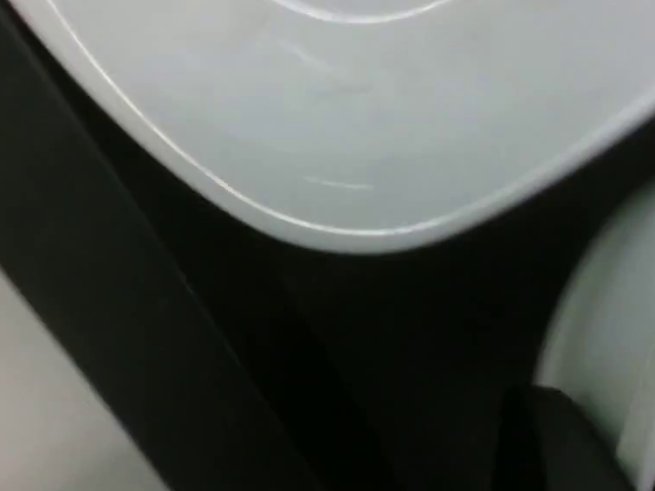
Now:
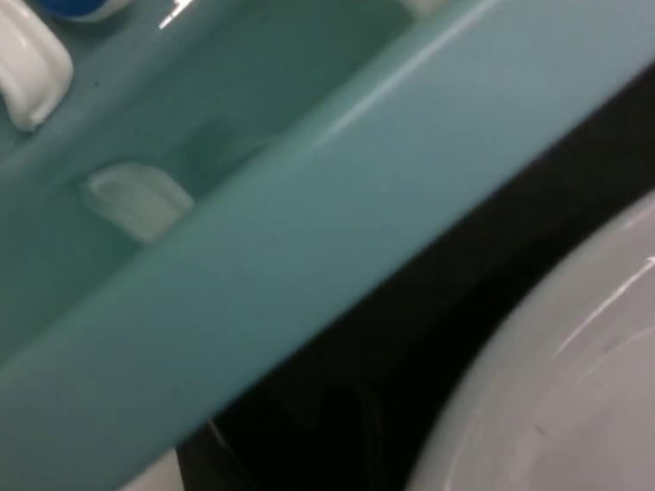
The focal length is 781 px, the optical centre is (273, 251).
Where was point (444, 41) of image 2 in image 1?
moved
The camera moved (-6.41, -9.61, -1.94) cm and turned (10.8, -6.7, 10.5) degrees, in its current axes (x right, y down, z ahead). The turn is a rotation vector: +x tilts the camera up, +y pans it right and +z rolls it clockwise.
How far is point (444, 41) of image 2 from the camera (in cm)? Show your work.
Match in image 1: it moved, so can't triangulate
Depth by eye ≈ 5.8 cm
